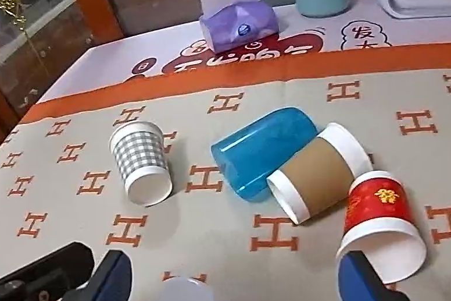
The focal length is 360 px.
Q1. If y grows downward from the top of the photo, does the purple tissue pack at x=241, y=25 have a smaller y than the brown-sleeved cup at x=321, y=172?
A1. Yes

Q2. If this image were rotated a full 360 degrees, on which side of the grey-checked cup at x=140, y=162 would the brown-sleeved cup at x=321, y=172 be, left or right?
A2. Right

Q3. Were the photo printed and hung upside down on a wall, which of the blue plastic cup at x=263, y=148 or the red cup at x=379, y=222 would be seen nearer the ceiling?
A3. The red cup

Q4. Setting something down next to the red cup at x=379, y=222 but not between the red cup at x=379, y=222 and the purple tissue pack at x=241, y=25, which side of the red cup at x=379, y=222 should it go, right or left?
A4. Right

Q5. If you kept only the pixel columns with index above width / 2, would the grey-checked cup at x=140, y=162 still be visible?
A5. No

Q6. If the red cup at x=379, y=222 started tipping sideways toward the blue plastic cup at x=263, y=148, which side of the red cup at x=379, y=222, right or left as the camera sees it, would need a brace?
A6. Left

